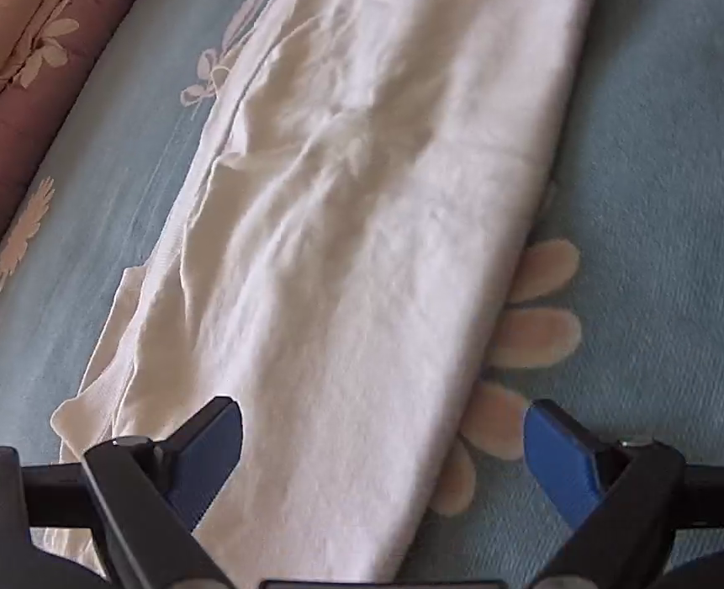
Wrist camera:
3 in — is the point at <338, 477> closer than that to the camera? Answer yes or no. no
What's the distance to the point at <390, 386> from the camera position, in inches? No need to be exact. approximately 8 in
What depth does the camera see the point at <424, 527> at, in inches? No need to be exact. approximately 7 in
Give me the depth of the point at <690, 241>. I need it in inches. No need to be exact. approximately 6 in
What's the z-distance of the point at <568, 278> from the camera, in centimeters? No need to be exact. approximately 17 cm
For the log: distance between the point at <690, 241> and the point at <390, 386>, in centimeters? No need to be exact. approximately 10 cm
